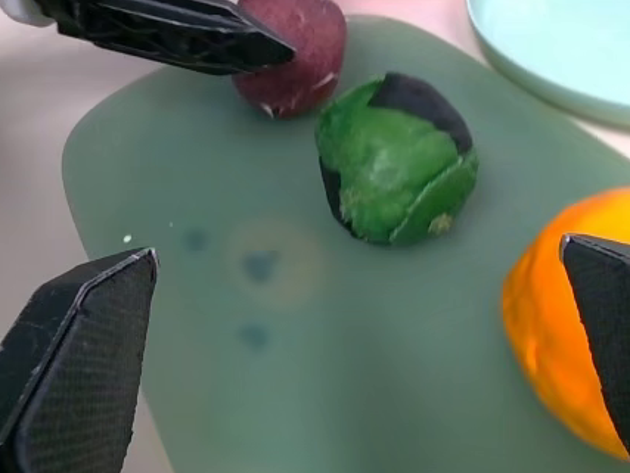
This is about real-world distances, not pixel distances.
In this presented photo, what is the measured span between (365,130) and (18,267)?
0.153 m

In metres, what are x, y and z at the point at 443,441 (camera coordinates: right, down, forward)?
(0.038, 0.061, 0.174)

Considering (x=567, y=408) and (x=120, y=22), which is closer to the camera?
(x=567, y=408)

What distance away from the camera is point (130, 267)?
8.8 centimetres

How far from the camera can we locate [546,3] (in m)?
0.333

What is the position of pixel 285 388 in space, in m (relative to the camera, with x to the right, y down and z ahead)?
(-0.010, 0.049, 0.191)

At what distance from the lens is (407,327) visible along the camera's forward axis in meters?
0.202

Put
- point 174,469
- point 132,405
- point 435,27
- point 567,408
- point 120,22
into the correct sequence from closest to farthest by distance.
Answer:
point 132,405 < point 567,408 < point 174,469 < point 120,22 < point 435,27

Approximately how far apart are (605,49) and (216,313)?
0.789ft

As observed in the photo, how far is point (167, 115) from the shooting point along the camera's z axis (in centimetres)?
29.1

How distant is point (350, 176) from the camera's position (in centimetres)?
19.6

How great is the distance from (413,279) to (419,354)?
0.103 feet

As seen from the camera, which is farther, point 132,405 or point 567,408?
point 567,408

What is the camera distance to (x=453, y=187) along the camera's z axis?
0.199 metres

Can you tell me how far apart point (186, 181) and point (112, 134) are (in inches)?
2.25

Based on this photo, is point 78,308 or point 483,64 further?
point 483,64

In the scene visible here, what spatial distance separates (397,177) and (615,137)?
128 mm

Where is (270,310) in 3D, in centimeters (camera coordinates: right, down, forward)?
(-1.6, 2.6, 21.1)

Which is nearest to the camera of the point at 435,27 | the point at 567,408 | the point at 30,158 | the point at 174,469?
the point at 567,408

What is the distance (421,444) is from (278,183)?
0.408 ft

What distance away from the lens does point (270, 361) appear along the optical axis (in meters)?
0.197

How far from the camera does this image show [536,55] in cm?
30.1

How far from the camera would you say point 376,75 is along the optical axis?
11.79 inches
